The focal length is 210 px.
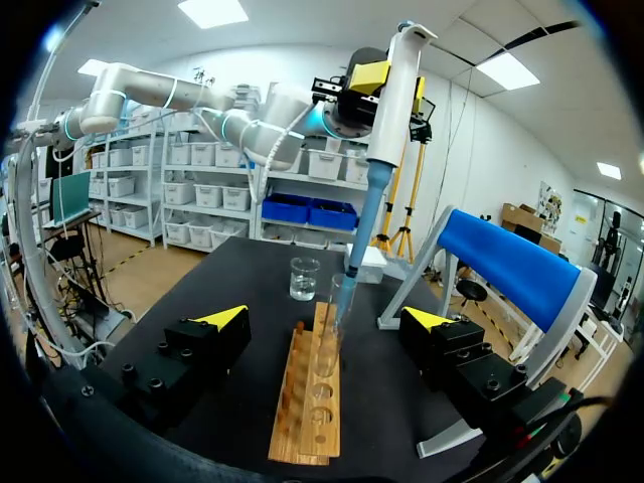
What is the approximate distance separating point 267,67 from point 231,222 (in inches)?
75.16

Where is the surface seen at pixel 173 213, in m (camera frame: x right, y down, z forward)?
(-1.891, -0.273, 2.125)

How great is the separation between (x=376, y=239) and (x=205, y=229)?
5.447 feet

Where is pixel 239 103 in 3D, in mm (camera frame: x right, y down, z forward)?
(-820, -1258, 1608)

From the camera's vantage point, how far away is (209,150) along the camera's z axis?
1.69 meters

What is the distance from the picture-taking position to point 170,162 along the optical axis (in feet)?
6.13

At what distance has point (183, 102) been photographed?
16.73 inches

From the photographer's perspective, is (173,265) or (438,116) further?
(438,116)

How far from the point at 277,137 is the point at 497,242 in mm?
377

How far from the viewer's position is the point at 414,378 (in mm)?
274

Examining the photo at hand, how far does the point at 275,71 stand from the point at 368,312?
264.4 cm

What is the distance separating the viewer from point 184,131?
67.03 inches

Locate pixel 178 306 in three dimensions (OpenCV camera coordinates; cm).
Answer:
(-30.5, 14.6, 34.3)

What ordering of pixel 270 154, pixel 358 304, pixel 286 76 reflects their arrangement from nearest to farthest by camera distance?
1. pixel 270 154
2. pixel 358 304
3. pixel 286 76

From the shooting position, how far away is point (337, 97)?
200mm

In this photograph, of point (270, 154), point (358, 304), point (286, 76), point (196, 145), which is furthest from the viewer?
point (286, 76)

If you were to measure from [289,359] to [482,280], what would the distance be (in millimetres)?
2832

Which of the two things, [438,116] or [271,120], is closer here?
[271,120]

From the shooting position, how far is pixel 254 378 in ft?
0.81

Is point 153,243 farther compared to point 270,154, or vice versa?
point 153,243

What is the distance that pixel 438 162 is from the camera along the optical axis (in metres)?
2.22

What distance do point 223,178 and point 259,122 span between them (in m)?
2.22

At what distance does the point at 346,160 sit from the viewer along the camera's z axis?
5.838 ft
